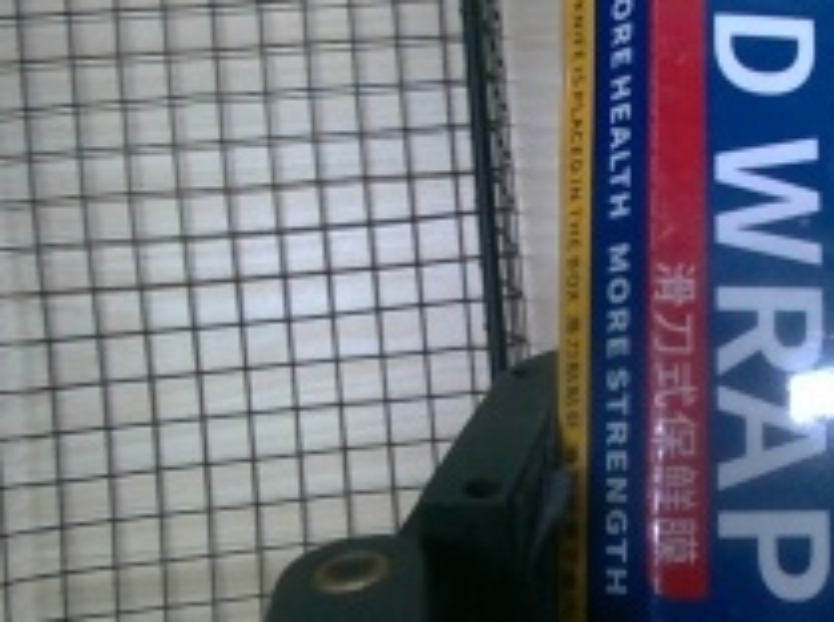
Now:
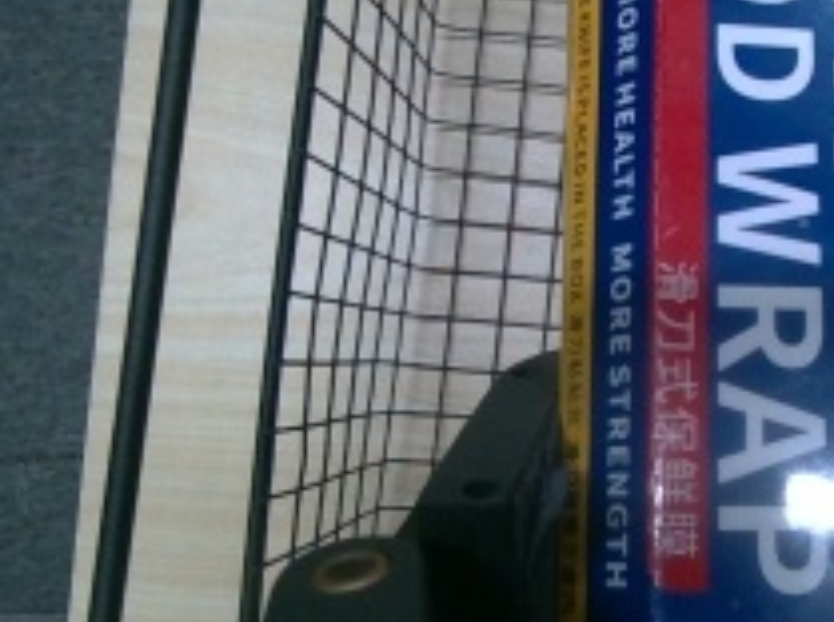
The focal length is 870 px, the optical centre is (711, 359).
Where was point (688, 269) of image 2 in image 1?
moved
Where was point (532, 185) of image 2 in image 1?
[114, 291]
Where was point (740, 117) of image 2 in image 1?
moved
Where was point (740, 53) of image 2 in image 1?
moved
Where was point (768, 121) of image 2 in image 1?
moved
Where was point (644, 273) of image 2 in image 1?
moved
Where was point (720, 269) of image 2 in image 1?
moved
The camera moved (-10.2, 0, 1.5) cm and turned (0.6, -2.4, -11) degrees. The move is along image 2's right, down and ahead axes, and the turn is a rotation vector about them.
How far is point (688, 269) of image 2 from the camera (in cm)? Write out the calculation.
Match in image 1: it moved, so can't triangulate
Depth ~ 7.7 cm
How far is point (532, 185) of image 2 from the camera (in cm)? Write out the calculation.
Match in image 1: (114, 291)
Lens distortion: small
Without the rotation = (114, 291) rotated by (-0.6, 2.4, 11) degrees = (189, 196)
Parallax in x = 189 - 532 = -343 px
Pixels from centre = 189 - 711 = -522 px
Depth = (focal length * move right - pixels from centre * move ahead) / parallax = (870 * (-10.2) - (-522) * 1.5) / (-343) = (-8874 - (-783)) / (-343) = -8091 / (-343) = 23.6 cm
